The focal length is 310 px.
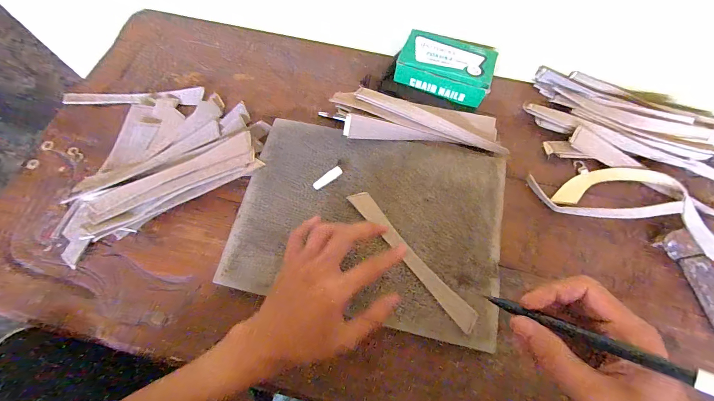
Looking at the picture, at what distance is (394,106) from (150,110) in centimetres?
31.3

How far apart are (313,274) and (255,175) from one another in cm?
15.7

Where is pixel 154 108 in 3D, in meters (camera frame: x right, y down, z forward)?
(-0.263, -0.119, 0.406)

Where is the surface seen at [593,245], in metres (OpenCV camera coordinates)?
(0.266, 0.051, 0.352)

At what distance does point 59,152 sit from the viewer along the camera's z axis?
0.40 meters

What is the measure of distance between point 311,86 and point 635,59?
69.2 cm

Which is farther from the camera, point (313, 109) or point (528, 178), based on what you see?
point (313, 109)

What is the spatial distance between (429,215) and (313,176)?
14.2 cm

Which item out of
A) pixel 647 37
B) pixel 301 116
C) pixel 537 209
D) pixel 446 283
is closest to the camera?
pixel 446 283

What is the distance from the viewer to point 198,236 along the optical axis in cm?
36.2

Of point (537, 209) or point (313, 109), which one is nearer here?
point (537, 209)

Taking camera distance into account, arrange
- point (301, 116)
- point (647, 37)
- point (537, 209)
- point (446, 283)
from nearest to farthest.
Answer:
point (446, 283), point (537, 209), point (301, 116), point (647, 37)

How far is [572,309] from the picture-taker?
8.19 inches

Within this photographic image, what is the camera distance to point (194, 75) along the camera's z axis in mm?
445

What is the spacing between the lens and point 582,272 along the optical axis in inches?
13.52

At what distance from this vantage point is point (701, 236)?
0.34 meters

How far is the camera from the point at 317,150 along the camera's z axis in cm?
38.3

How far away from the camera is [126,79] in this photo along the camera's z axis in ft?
1.46

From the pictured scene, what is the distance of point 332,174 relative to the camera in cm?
36.8

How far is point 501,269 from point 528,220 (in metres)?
0.07

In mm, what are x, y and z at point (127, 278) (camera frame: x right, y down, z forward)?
(-250, 84, 341)

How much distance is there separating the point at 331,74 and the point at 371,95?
0.333 feet

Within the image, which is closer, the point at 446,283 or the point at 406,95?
the point at 446,283
